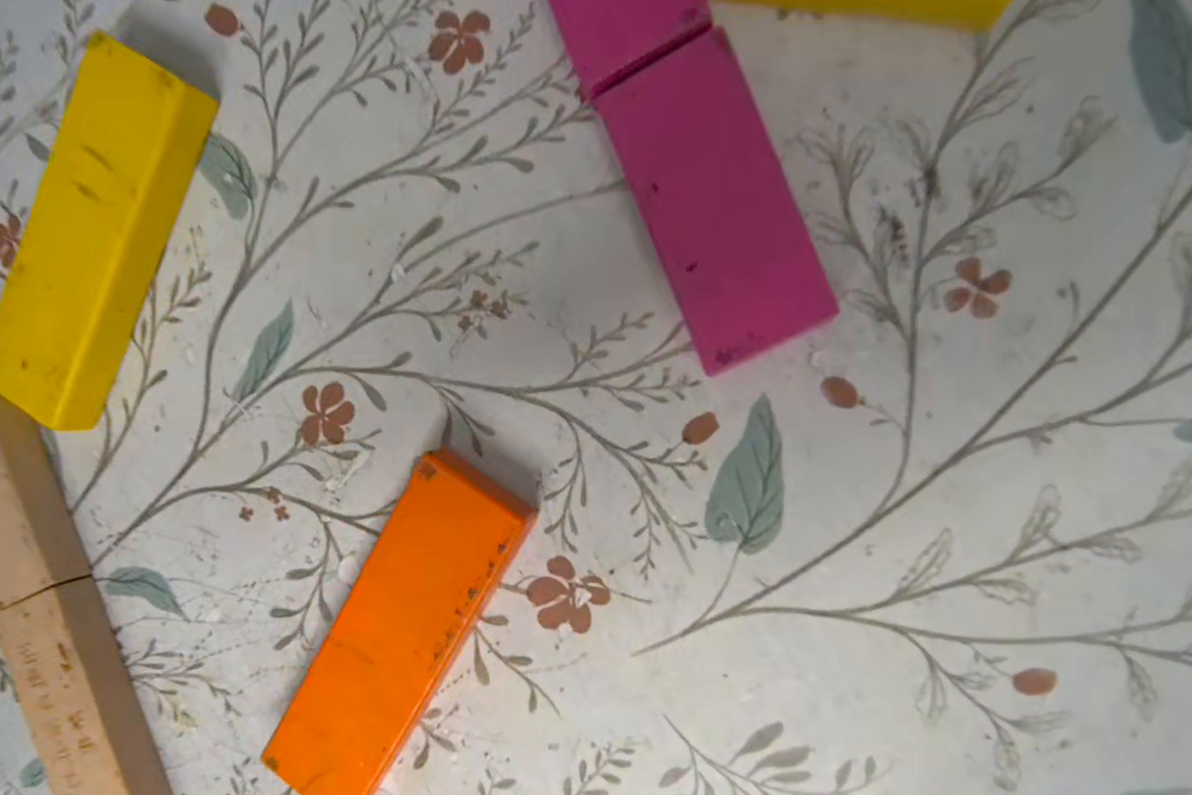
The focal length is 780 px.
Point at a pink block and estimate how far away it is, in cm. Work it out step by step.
Position in the image: (692, 142)
Opposite edges: (658, 62), (775, 345)
Size in pixels = sqrt((775 - 658)^2 + (345 - 62)^2) = 306 px
True size: about 6.0 cm
Depth = focal length * true size / size in pixels = 780 * 6.0 / 306 = 15.3 cm
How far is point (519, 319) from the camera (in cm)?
19.0
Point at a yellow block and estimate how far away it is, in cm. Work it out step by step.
Position in the image: (135, 122)
Opposite edges: (27, 412), (157, 65)
Size in pixels = sqrt((157 - 27)^2 + (412 - 65)^2) = 371 px
True size: about 9.0 cm
Depth = focal length * true size / size in pixels = 780 * 9.0 / 371 = 18.9 cm
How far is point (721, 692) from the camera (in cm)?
18.7
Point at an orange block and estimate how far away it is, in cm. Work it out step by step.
Position in the image: (460, 524)
Opposite edges: (341, 609), (448, 669)
Size in pixels = sqrt((448 - 341)^2 + (669 - 609)^2) = 123 px
True size: about 3.0 cm
Depth = focal length * true size / size in pixels = 780 * 3.0 / 123 = 19.0 cm
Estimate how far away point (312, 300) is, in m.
0.202
